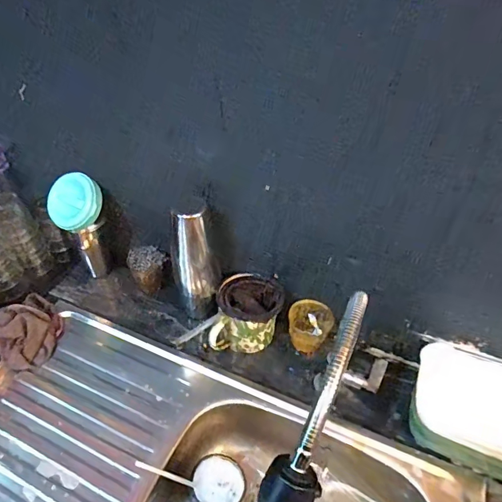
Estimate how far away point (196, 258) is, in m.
0.69
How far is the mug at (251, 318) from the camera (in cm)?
71.8
